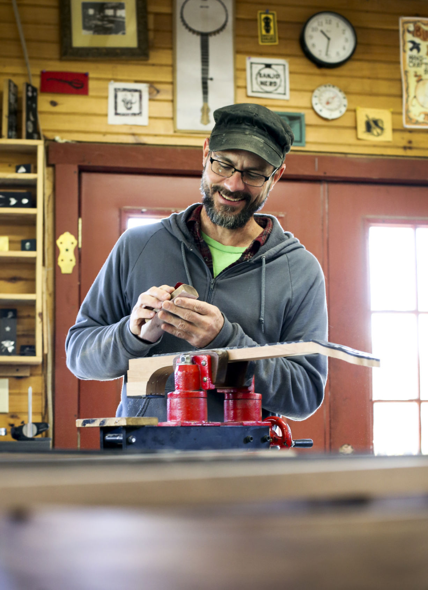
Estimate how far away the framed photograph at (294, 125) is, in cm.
339.3
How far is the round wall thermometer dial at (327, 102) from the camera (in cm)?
344.7
